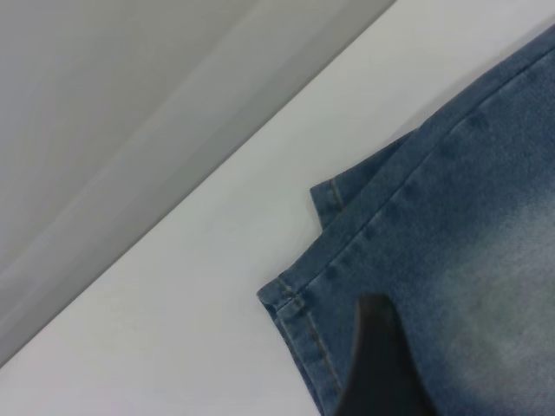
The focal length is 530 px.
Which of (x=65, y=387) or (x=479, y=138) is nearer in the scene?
(x=479, y=138)

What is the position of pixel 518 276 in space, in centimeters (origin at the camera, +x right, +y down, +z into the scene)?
(12.5, 3.3, 28.6)

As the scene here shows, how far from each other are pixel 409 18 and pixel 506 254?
163 mm

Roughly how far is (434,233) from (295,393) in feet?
0.425

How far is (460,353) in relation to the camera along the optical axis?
0.952ft

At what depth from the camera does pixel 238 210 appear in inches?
14.67

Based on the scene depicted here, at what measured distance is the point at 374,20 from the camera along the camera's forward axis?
36.0cm

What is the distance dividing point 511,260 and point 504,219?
0.023m

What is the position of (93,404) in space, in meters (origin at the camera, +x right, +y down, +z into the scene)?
(-0.139, 0.139, 0.393)

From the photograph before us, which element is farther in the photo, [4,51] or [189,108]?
[189,108]

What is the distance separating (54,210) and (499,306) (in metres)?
0.328

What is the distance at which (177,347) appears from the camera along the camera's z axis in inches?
14.63

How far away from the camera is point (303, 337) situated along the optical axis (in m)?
0.330

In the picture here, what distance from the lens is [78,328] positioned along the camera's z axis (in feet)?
1.355

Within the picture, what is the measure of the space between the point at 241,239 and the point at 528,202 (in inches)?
7.10

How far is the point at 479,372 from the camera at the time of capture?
0.936 ft

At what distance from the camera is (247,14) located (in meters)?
0.361

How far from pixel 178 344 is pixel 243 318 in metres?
0.054

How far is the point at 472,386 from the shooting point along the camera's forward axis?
0.285 meters

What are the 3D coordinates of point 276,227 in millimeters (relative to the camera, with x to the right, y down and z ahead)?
(-5, 9, 358)

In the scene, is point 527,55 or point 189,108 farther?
point 189,108
